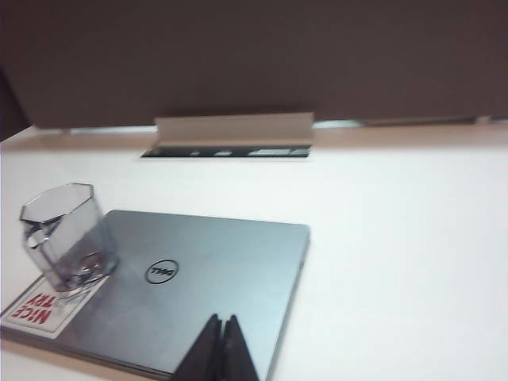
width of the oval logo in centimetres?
4.0
